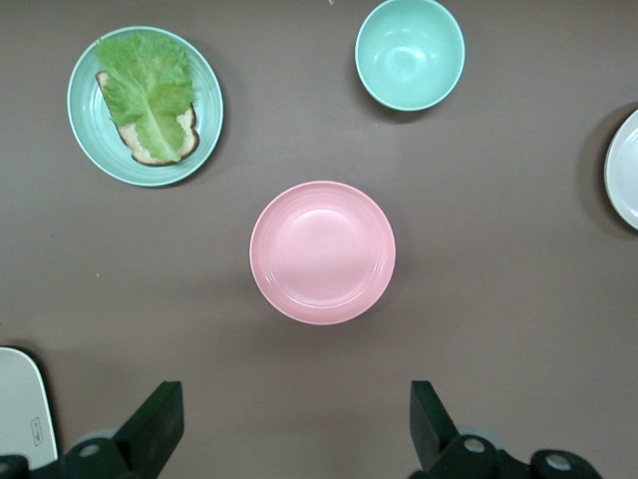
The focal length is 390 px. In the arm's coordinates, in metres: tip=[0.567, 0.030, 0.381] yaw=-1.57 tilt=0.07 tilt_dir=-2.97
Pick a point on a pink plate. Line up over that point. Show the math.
Pink plate: at (322, 241)
Where the gripper would land: (311, 245)
Error right in the image: about 0.015 m
Error up in the image: about 0.005 m
Image right, in the arm's axes = (cos(yaw), sin(yaw)) = (cos(-1.57), sin(-1.57)) = (0.001, -1.000)
Image up, in the arm's axes = (-sin(yaw), cos(yaw)) = (1.000, 0.001)
Move = error right * image right + error up * image up = 0.015 * (0.001, -1.000) + 0.005 * (1.000, 0.001) = (0.005, -0.015) m
Target = tip + move = (0.567, 0.030) + (0.005, -0.015) = (0.572, 0.015) m
Length of the move = sqrt(0.005^2 + (-0.015)^2) = 0.016 m
Lined up already (within 0.02 m)? 0.016 < 0.02, so yes
